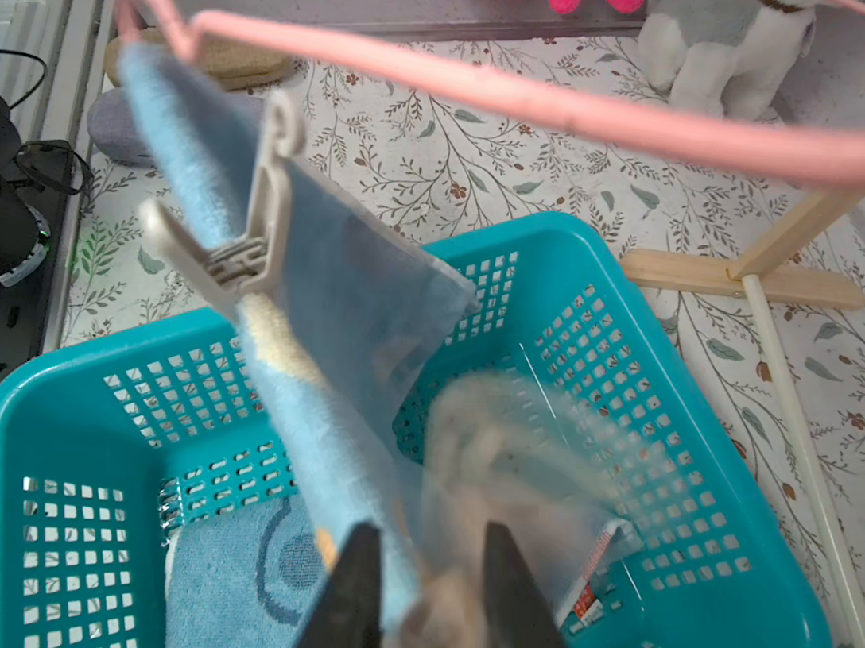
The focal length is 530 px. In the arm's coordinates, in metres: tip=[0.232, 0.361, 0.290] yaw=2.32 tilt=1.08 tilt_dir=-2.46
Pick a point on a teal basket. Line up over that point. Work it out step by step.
Teal basket: at (126, 437)
Where the gripper would land: (374, 623)
Offset right in the picture ≈ -0.155 m
Offset up in the picture ≈ 0.083 m
Picture right, in the arm's axes = (cos(yaw), sin(yaw)) = (cos(2.32), sin(2.32)) = (-0.681, 0.732)
Picture up, in the arm's axes = (-sin(yaw), cos(yaw)) = (-0.732, -0.681)
Move = offset right * picture right + offset up * picture up = -0.155 * (-0.681, 0.732) + 0.083 * (-0.732, -0.681) = (0.045, -0.170) m
Target = tip + move = (0.232, 0.361) + (0.045, -0.170) = (0.277, 0.191) m
Distance to move = sqrt(0.045^2 + (-0.170)^2) = 0.176 m
Lined up before the move (within 0.02 m)? 0.176 >= 0.02, so no
